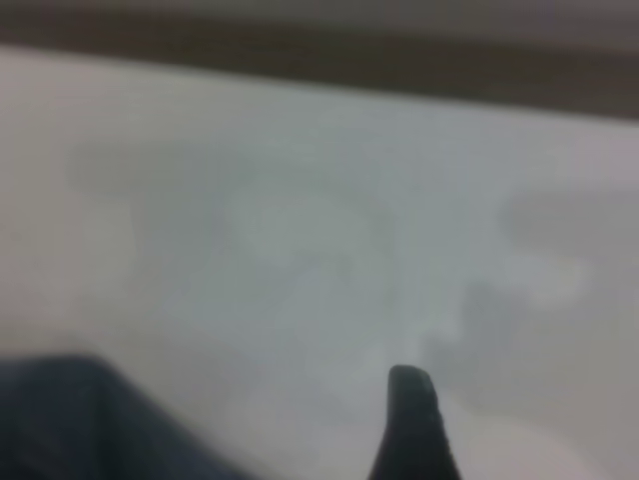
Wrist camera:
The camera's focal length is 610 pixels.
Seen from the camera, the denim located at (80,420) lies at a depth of 35.3 centimetres.
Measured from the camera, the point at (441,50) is 34.1 centimetres away.
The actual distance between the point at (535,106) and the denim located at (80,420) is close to 30.7 centimetres.
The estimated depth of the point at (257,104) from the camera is 35.0 centimetres.
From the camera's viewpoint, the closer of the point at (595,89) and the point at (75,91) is the point at (595,89).
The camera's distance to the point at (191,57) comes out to 37.0 centimetres.
